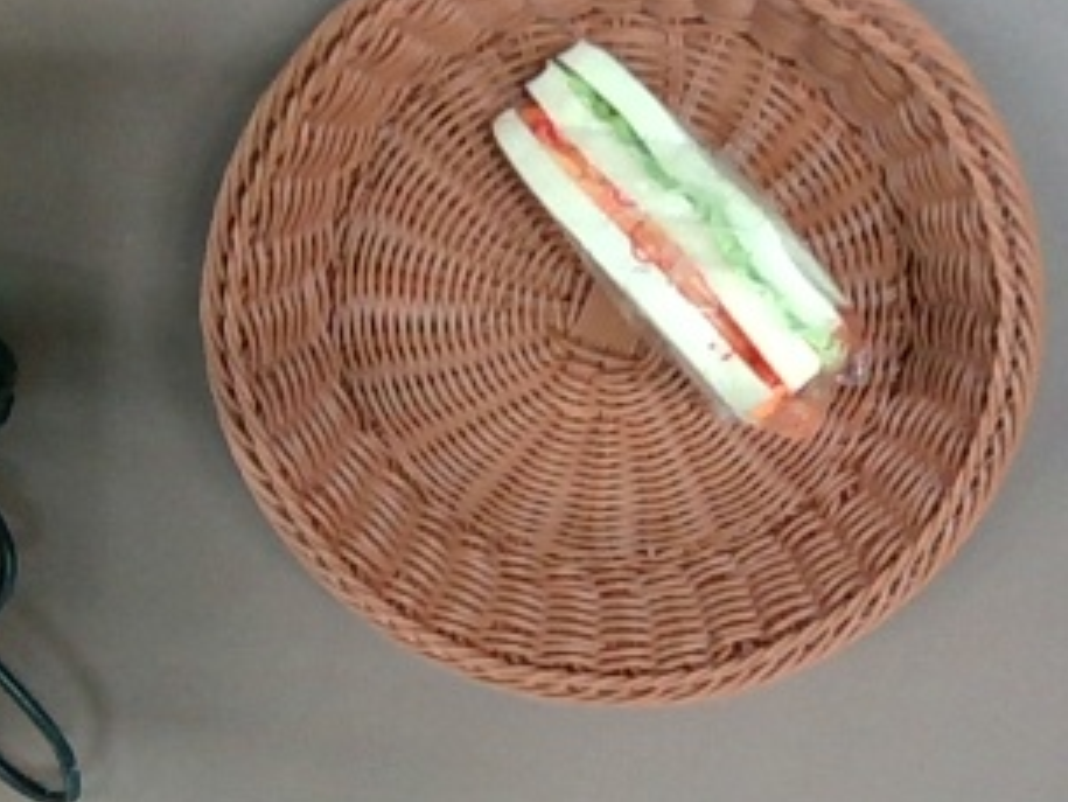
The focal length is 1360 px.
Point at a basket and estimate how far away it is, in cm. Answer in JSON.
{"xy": [460, 436], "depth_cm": 53.6}
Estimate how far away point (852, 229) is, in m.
0.49
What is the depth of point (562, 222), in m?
0.45
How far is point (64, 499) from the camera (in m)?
0.57
